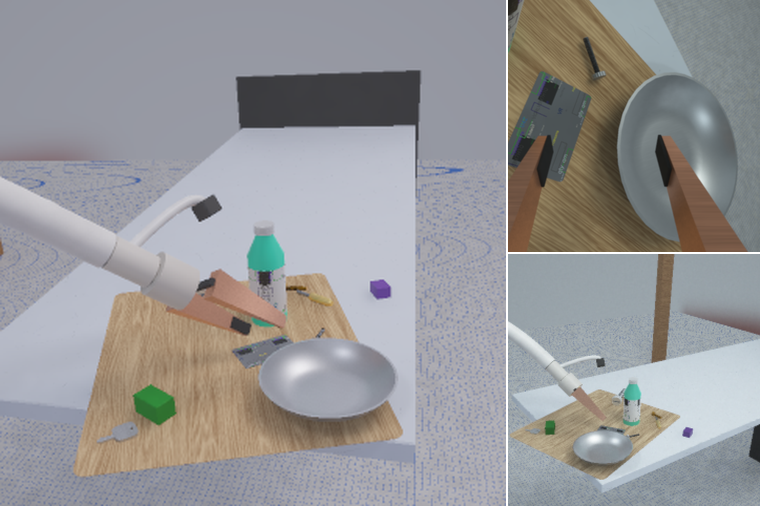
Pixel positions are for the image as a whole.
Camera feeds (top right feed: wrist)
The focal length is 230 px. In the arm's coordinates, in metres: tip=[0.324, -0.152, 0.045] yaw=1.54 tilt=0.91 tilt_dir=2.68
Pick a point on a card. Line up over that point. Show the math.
Card: pixel (549, 117)
Spot straight below the gripper: (574, 147)
Gap right in the picture ≈ -0.025 m
Gap up in the picture ≈ 0.026 m
Picture right, in the arm's axes = (cos(yaw), sin(yaw)) = (cos(1.54), sin(1.54)) = (0.031, 1.000)
Picture up, in the arm's axes = (-sin(yaw), cos(yaw)) = (-1.000, 0.031)
Move = gap right * picture right + gap up * picture up = -0.025 * (0.031, 1.000) + 0.026 * (-1.000, 0.031) = (-0.027, -0.024) m
New position = tip + move = (0.324, -0.152) + (-0.027, -0.024) = (0.297, -0.176) m
Length of the move = sqrt((-0.027)^2 + (-0.024)^2) = 0.036 m
Lined up before moving (within 0.02 m)? 0.036 >= 0.02, so no
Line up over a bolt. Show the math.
Bolt: pixel (593, 61)
Spot straight below the gripper: (574, 147)
Gap right in the picture ≈ 0.013 m
Gap up in the picture ≈ 0.084 m
Picture right, in the arm's axes = (cos(yaw), sin(yaw)) = (cos(1.54), sin(1.54)) = (0.031, 1.000)
Picture up, in the arm's axes = (-sin(yaw), cos(yaw)) = (-1.000, 0.031)
Move = gap right * picture right + gap up * picture up = 0.013 * (0.031, 1.000) + 0.084 * (-1.000, 0.031) = (-0.084, 0.016) m
New position = tip + move = (0.324, -0.152) + (-0.084, 0.016) = (0.240, -0.136) m
Length of the move = sqrt((-0.084)^2 + 0.016^2) = 0.086 m
Lined up before moving (within 0.02 m)? 0.086 >= 0.02, so no
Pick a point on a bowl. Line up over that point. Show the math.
Bowl: pixel (692, 133)
Spot straight below the gripper: (574, 147)
Gap right in the picture ≈ 0.151 m
Gap up in the picture ≈ 0.022 m
Picture right, in the arm's axes = (cos(yaw), sin(yaw)) = (cos(1.54), sin(1.54)) = (0.031, 1.000)
Picture up, in the arm's axes = (-sin(yaw), cos(yaw)) = (-1.000, 0.031)
Move = gap right * picture right + gap up * picture up = 0.151 * (0.031, 1.000) + 0.022 * (-1.000, 0.031) = (-0.017, 0.152) m
New position = tip + move = (0.324, -0.152) + (-0.017, 0.152) = (0.307, 0.000) m
Length of the move = sqrt((-0.017)^2 + 0.152^2) = 0.153 m
Lined up before moving (within 0.02 m)? 0.153 >= 0.02, so no
